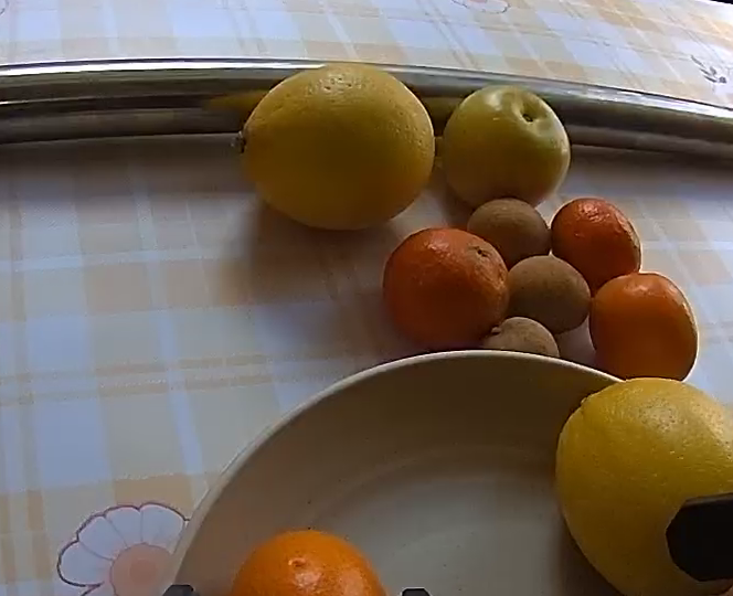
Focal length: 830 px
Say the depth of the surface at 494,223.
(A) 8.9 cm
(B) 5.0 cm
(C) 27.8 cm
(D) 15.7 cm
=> C
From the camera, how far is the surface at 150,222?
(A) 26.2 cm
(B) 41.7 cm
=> A
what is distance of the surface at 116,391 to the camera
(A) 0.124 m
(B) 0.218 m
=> B
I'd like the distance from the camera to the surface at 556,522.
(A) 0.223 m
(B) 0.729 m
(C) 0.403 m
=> A
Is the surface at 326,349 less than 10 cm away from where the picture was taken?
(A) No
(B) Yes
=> A
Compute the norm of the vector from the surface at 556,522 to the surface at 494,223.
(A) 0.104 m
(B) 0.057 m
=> A
